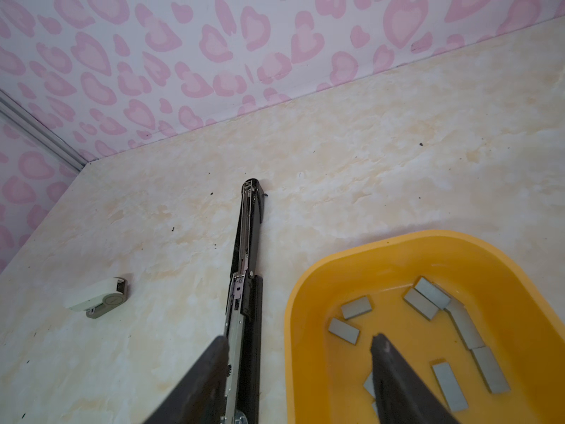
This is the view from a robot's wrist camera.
Taking the yellow tray @ column 297, row 293 as the reference, the long black stapler @ column 244, row 238 is farther away by 108 millimeters.
The distance between the lens and the small white stapler @ column 97, row 296 is 331 millimeters.
The distance between the lens and the spot at pixel column 546, row 166 is 233 millimeters.
When the spot at pixel column 18, row 151 and the spot at pixel column 364, row 49 are compared by camera distance, the farther is the spot at pixel column 18, row 151.
For the spot at pixel column 317, row 138 versus the spot at pixel column 125, row 114, closer to the camera is the spot at pixel column 317, row 138.
